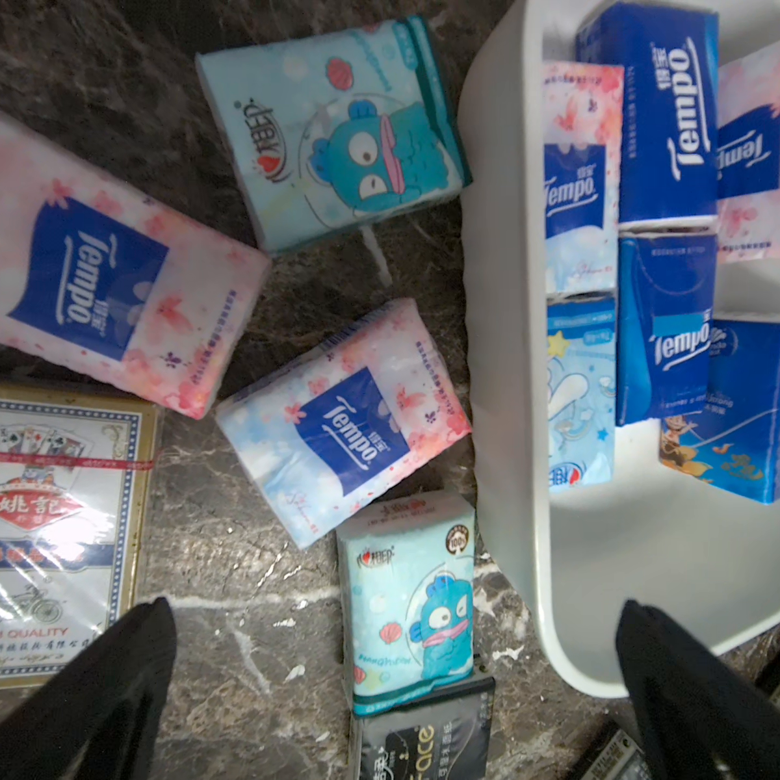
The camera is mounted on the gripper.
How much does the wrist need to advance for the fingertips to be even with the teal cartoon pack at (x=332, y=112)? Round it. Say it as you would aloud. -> nine centimetres
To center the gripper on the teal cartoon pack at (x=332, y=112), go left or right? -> left
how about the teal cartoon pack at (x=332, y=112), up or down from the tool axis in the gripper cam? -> up
